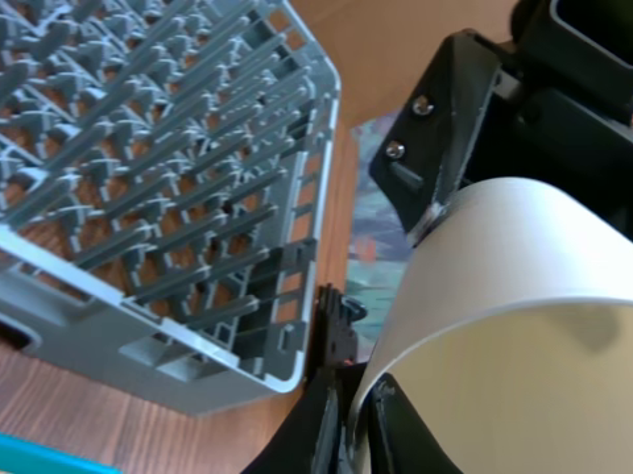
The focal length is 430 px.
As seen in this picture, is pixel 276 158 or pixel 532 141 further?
pixel 276 158

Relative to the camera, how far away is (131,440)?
13.09 inches

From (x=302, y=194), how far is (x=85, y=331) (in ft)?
0.977

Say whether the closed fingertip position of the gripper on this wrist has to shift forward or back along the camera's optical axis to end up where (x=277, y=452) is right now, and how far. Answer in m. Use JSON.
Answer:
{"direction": "back", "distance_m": 0.035}

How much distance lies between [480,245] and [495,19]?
74.0 cm

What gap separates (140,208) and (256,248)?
10.6 cm

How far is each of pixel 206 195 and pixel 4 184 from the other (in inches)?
6.73

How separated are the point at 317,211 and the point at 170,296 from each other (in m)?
0.170

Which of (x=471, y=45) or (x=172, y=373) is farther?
(x=172, y=373)

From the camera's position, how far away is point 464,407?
122 mm

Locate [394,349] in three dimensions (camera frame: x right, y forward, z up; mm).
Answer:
(15, 81, -21)

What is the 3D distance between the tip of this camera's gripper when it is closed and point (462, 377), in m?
0.048

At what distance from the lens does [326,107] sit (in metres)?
0.627

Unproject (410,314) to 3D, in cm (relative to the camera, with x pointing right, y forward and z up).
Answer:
(2.0, 8.8, -1.6)

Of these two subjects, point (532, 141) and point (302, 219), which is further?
point (302, 219)

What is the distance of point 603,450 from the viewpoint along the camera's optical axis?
0.101 meters

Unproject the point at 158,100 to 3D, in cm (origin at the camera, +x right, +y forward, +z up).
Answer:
(-15.7, 44.5, 13.7)

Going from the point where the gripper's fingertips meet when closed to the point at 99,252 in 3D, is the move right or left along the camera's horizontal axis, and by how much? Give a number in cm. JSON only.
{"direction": "left", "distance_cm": 16.1}

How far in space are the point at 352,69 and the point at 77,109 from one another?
0.501 m

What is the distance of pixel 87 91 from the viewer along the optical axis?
0.384m

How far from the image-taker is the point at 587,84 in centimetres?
15.7

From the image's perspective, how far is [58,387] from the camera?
0.307 m

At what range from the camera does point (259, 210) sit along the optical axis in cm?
47.2

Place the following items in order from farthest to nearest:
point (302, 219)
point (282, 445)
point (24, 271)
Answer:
point (302, 219) > point (24, 271) > point (282, 445)

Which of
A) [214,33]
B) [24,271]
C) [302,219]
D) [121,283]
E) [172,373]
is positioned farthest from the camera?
[214,33]

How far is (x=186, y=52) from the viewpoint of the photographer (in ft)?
1.635

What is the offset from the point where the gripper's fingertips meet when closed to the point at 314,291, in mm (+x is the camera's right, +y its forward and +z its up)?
(-9, 489, -40)
